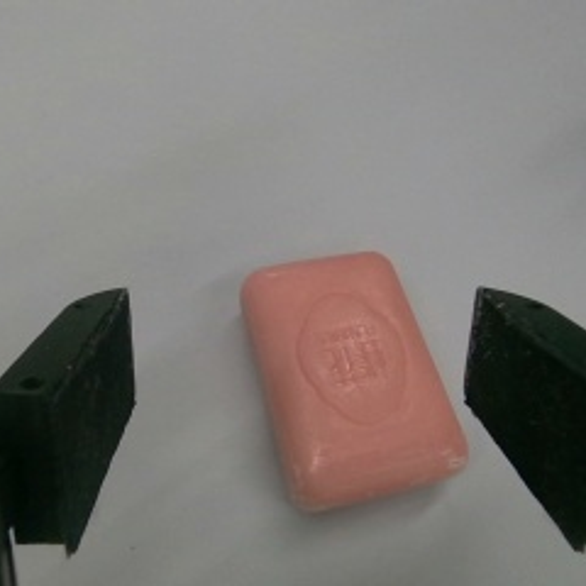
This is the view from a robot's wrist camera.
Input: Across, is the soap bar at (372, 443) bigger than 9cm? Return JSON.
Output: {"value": false}
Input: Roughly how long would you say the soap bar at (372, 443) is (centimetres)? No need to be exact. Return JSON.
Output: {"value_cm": 7}
